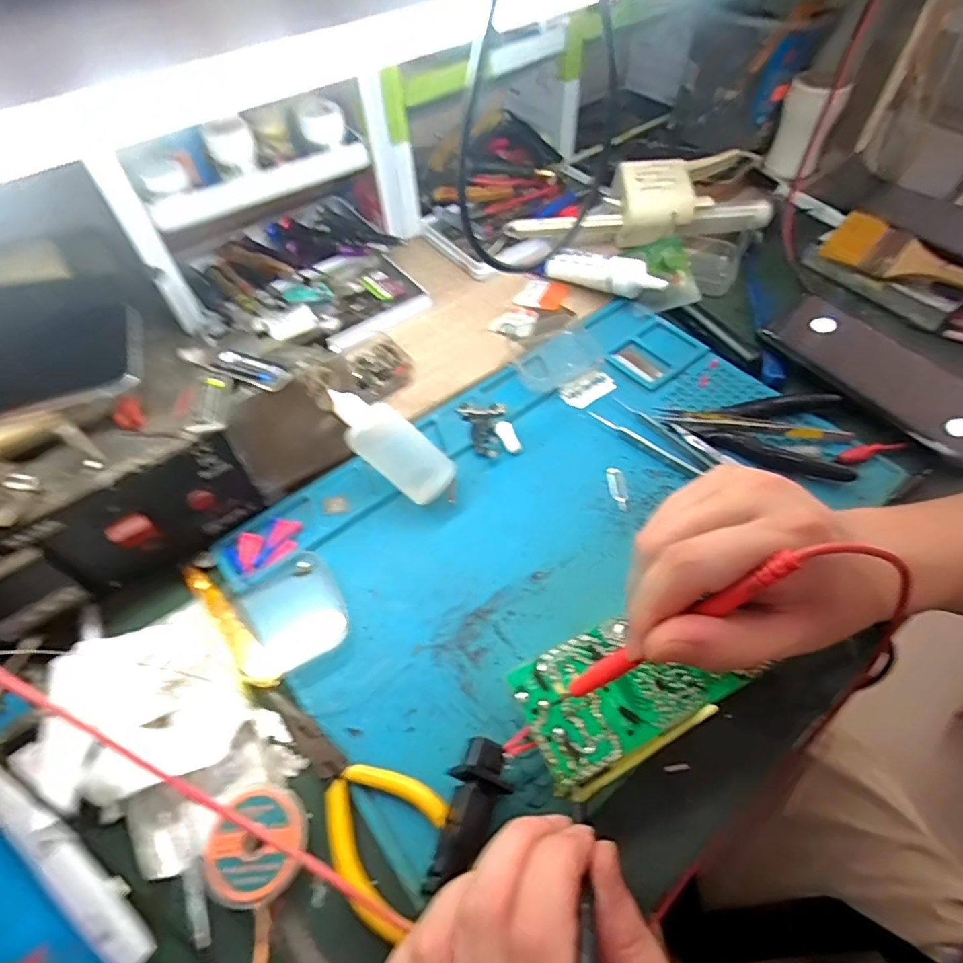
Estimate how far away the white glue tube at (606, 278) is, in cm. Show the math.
Endpoints: (548, 260), (668, 286)
Physical size ~ 10.5 cm
Apparent size = sqrt((668 - 548)**2 + (286 - 260)**2) = 123 px
Focal length ~ 540 px
Distance from the camera = focal length * physical size / apparent size = 540 * 10.5 / 123 = 46.1 cm
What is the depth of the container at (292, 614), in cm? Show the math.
Endpoints: (269, 569), (317, 658)
Physical size ~ 5.8 cm
Apparent size = sqrt((317 - 269)**2 + (658 - 569)**2) = 101 px
Distance from the camera = focal length * physical size / apparent size = 540 * 5.8 / 101 = 31.0 cm
